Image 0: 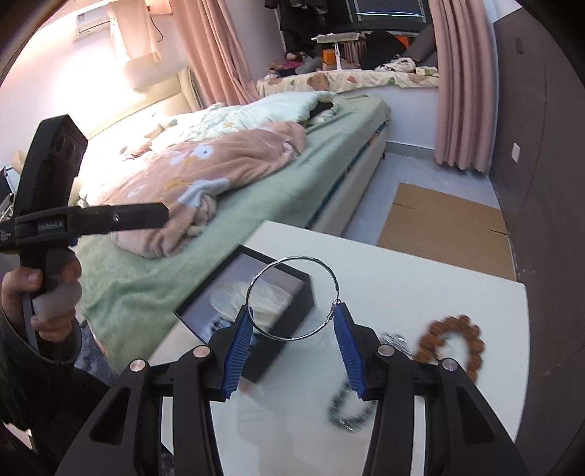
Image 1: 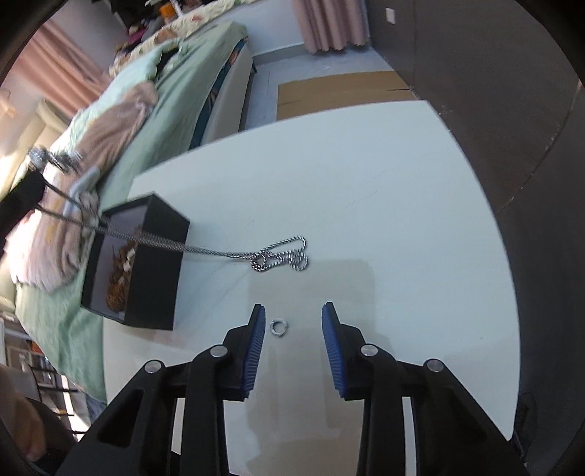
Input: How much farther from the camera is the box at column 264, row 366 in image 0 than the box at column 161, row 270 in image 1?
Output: 2.9 centimeters
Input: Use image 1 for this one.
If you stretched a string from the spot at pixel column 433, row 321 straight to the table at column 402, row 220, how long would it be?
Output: 8.0 centimeters
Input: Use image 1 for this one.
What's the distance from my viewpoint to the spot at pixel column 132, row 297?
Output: 14.2 centimeters
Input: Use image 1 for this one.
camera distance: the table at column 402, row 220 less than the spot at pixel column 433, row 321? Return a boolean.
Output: false
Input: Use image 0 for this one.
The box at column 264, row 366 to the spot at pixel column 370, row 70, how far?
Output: 183.8 centimeters
